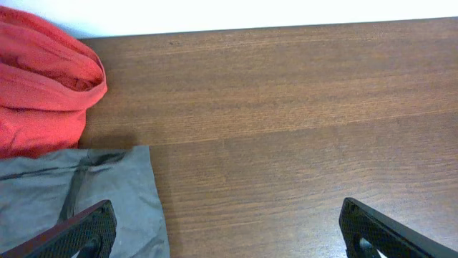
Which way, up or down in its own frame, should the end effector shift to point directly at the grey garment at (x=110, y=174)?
Down
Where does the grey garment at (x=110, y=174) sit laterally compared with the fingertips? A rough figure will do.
Left 12 cm
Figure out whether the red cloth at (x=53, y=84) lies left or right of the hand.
Left
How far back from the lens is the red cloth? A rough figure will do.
25 cm
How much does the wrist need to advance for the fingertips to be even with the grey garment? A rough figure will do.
12 cm
